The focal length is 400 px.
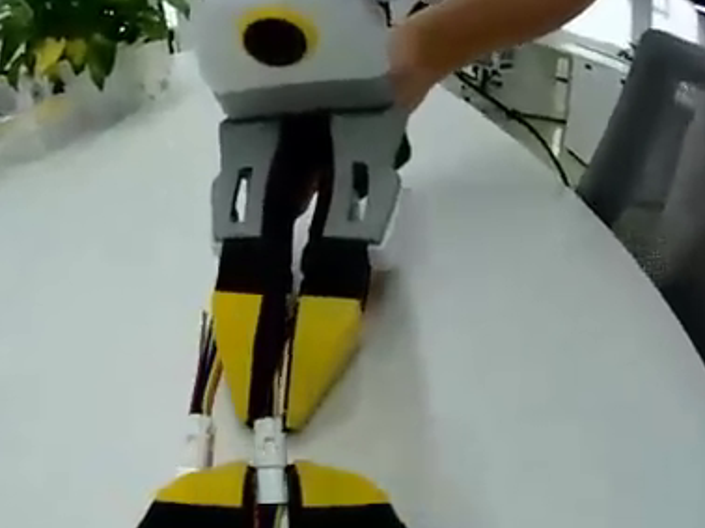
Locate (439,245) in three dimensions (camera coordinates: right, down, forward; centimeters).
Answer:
(5.3, -1.1, 23.4)

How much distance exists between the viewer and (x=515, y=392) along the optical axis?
150 millimetres

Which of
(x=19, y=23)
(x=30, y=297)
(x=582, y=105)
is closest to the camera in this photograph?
(x=30, y=297)

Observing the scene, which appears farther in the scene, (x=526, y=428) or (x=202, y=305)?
(x=202, y=305)

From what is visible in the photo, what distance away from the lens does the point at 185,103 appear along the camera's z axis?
0.567 m

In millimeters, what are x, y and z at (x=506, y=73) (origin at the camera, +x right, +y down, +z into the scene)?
(1573, -1820, 3311)

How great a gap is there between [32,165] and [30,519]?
1.714 ft

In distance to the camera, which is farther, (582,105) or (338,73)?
(582,105)

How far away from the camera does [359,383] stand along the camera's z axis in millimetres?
155

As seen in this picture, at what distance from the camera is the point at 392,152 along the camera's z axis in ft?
0.518

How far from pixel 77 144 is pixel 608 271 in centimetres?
63.6

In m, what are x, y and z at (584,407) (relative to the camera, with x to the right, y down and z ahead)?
(0.105, 0.059, 0.142)

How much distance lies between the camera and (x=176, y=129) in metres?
0.444

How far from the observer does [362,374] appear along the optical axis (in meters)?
0.158

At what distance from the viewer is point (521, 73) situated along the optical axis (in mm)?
3274

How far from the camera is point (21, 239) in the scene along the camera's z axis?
24.6cm

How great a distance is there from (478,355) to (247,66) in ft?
0.506

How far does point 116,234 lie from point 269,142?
15.9 cm

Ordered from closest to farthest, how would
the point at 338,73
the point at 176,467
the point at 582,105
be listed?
the point at 176,467
the point at 338,73
the point at 582,105

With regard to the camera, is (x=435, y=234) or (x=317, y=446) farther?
(x=435, y=234)

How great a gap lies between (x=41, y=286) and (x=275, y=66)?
8.04 inches

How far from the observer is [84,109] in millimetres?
475
